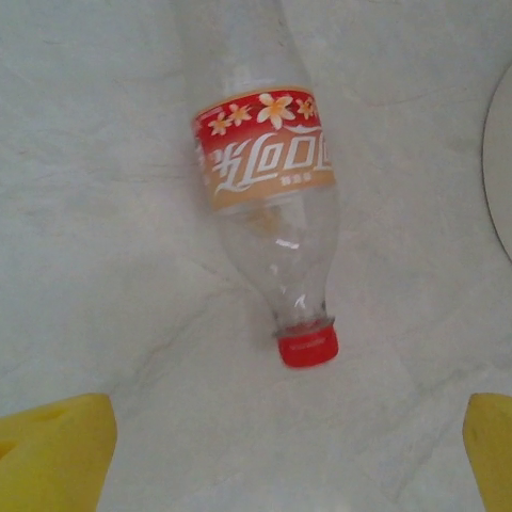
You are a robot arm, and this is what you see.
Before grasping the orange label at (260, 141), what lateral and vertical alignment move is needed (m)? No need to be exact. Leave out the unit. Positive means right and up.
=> [-0.01, +0.04]
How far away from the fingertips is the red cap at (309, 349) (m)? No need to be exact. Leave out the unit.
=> 0.11
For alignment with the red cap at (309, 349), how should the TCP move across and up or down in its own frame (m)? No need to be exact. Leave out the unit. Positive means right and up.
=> [+0.01, -0.05]
